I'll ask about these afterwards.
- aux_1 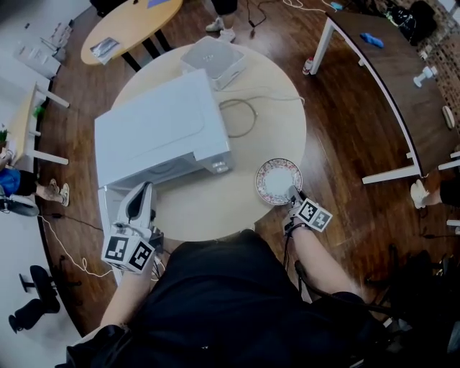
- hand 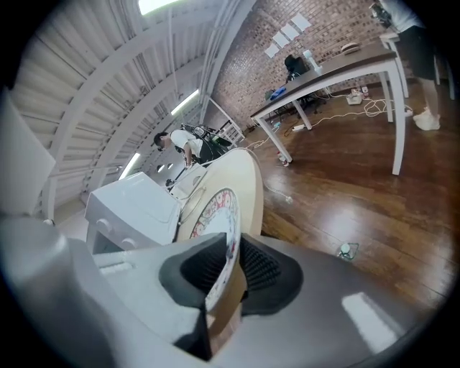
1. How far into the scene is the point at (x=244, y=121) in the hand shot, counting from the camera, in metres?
3.99 meters
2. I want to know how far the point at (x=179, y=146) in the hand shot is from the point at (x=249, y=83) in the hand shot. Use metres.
2.70 meters
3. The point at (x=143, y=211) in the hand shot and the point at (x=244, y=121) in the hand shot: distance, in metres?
4.58 meters
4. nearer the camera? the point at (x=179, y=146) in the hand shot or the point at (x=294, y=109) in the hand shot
the point at (x=179, y=146) in the hand shot
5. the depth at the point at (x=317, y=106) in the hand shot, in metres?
1.47 meters
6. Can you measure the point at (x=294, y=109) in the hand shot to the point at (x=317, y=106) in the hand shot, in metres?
0.77 meters
